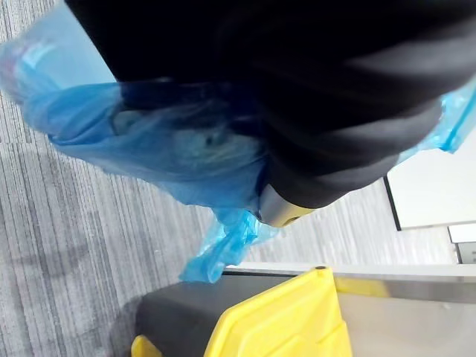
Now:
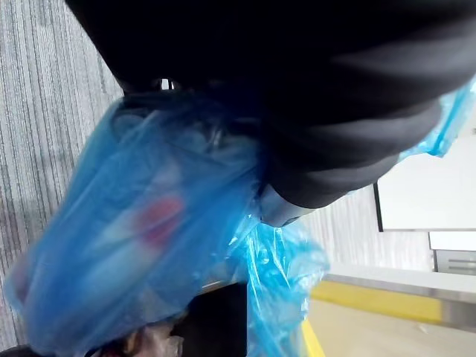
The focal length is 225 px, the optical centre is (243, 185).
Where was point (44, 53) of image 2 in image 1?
hidden
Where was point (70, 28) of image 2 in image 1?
hidden
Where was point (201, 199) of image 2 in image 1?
moved
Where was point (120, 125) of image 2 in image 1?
on the gripper
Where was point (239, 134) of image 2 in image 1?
moved
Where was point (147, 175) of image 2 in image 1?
moved
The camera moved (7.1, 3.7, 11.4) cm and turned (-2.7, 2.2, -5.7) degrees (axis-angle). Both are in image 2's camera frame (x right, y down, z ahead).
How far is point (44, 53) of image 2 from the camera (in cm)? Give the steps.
In image 1: hidden, so can't triangulate
Estimated depth: about 48.0 cm
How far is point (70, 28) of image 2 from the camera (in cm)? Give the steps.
In image 1: hidden, so can't triangulate
Estimated depth: about 51.6 cm
